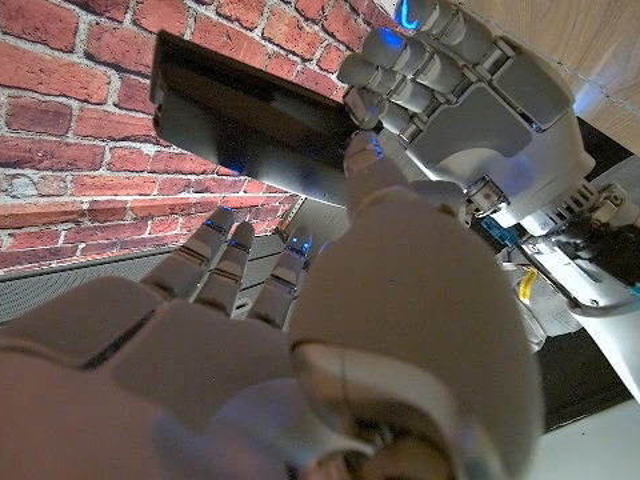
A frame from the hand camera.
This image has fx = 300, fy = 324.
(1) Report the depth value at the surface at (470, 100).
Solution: 216 mm
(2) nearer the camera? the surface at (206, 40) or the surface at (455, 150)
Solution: the surface at (455, 150)
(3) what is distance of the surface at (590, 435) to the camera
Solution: 1604 mm
